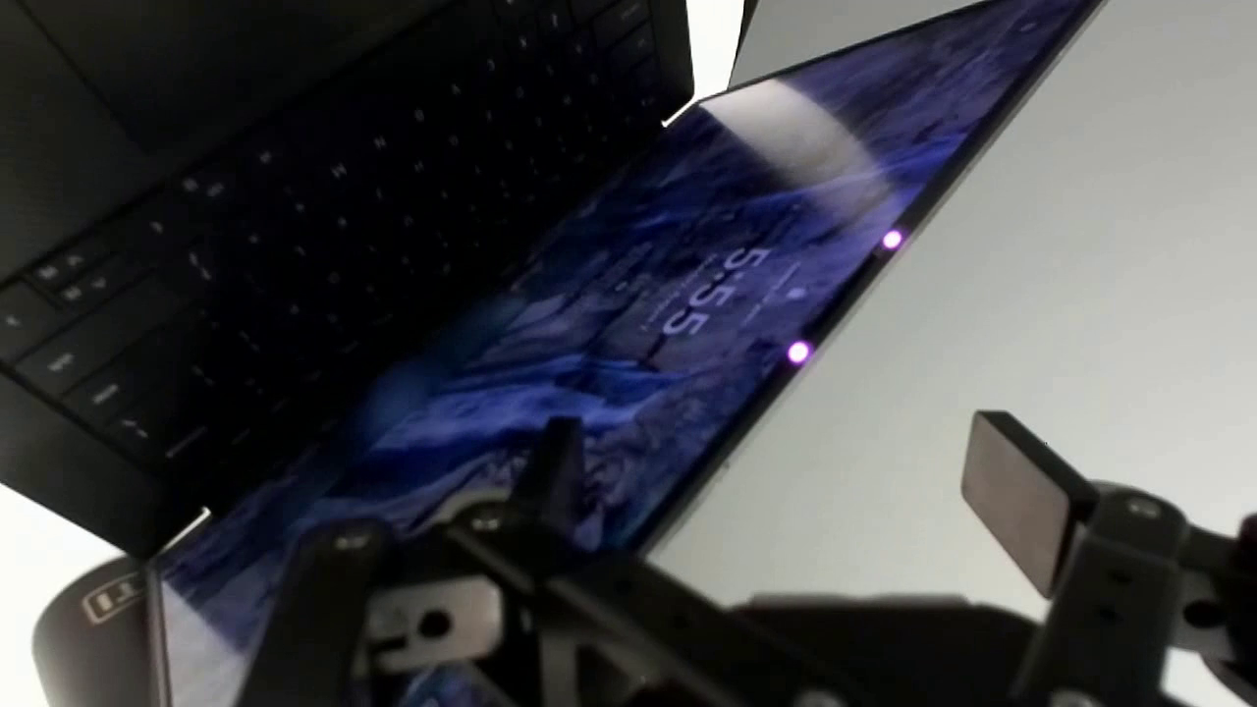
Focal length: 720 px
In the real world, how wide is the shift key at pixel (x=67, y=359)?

1.5 centimeters

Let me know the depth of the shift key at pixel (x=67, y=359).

22.6 centimeters

